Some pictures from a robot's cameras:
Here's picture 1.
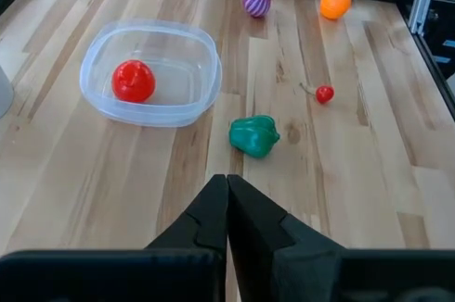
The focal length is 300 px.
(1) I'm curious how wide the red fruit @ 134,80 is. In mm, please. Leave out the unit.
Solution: 53
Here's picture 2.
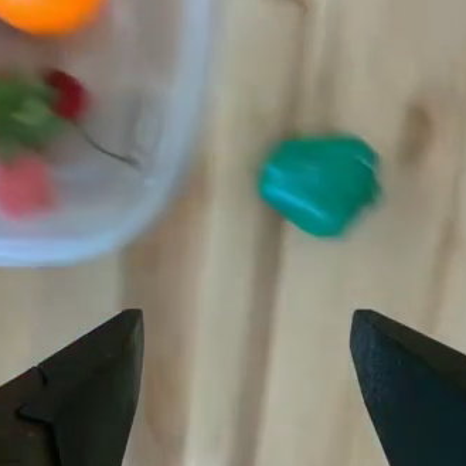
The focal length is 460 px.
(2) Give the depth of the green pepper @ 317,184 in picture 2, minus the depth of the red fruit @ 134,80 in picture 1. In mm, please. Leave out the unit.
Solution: -163
